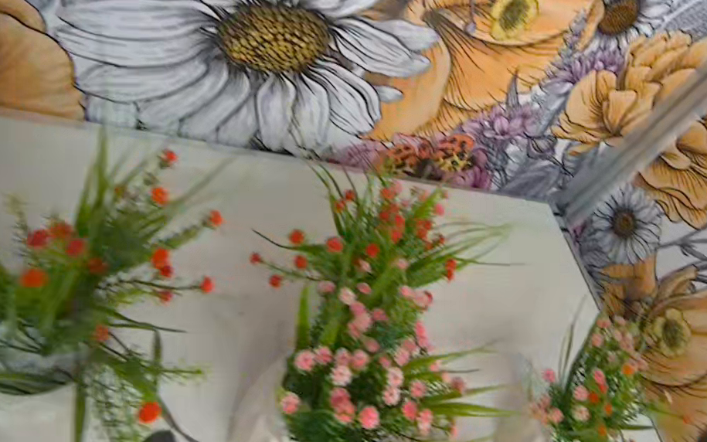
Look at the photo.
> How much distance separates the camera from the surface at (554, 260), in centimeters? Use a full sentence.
Seen from the camera, the surface at (554, 260) lies at a depth of 70.6 cm.
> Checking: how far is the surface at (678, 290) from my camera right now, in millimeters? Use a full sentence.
In this image, the depth of the surface at (678, 290) is roughly 720 mm.
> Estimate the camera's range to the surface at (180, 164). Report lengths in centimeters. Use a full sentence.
From where the picture was taken, the surface at (180, 164) is about 55.0 cm away.
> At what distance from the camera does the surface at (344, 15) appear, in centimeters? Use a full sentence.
Seen from the camera, the surface at (344, 15) lies at a depth of 48.9 cm.
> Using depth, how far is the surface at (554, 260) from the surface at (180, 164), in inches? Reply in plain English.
Straight-line distance, the surface at (554, 260) to the surface at (180, 164): 19.2 in.
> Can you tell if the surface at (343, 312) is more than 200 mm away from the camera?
Yes.
